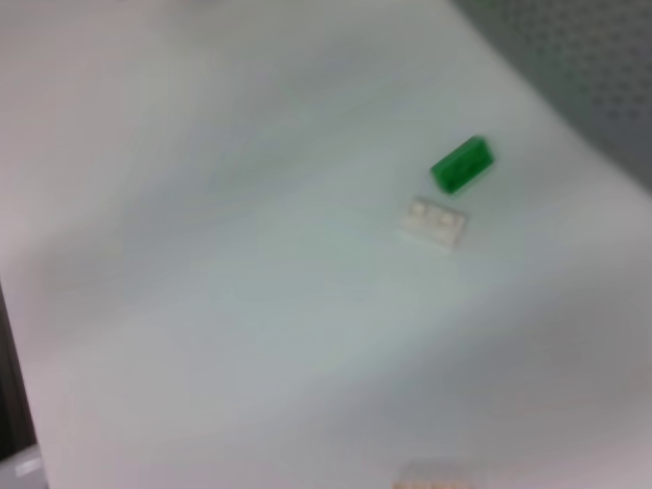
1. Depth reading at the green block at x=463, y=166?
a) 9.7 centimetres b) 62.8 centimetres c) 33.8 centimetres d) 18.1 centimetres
c) 33.8 centimetres
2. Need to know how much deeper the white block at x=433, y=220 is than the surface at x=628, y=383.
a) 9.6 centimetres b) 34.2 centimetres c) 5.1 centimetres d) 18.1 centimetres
c) 5.1 centimetres
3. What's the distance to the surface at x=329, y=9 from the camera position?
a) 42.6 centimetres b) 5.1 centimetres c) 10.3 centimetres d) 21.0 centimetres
a) 42.6 centimetres
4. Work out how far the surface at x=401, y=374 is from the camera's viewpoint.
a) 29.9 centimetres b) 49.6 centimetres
a) 29.9 centimetres
